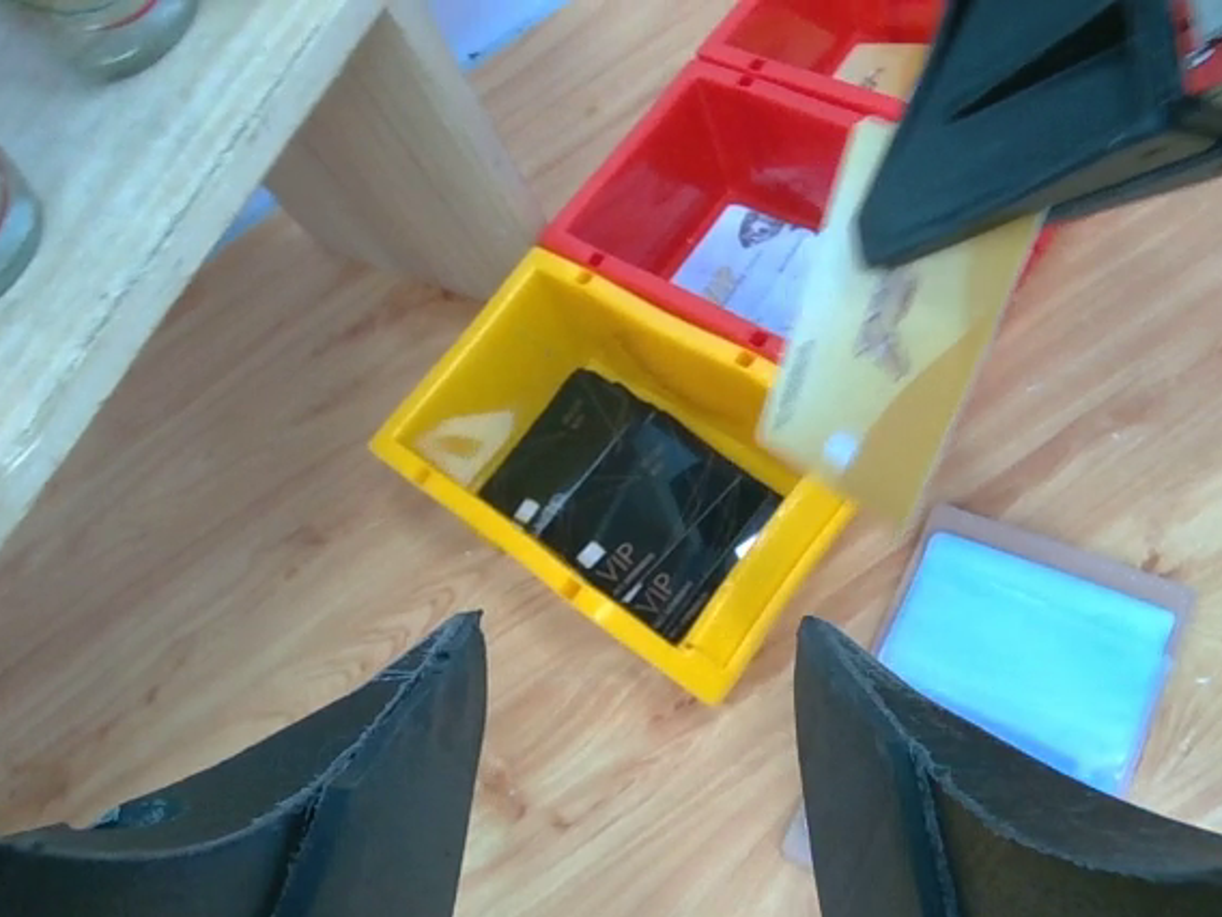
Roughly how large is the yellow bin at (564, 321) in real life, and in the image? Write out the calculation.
Actual size ~ 18.1 cm
Edge pixels: (469, 330), (799, 582)
Size in the image = sqrt((799 - 469)**2 + (582 - 330)**2) = 415 px
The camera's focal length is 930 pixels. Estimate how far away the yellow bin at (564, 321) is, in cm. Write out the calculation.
Depth = focal length * actual size / size in the image = 930 * 18.1 / 415 = 40.6 cm
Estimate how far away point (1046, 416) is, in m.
0.402
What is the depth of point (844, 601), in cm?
39.6
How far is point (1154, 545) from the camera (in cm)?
36.8
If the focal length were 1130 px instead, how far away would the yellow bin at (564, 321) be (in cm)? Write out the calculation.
Depth = focal length * actual size / size in the image = 1130 * 18.1 / 415 = 49.3 cm
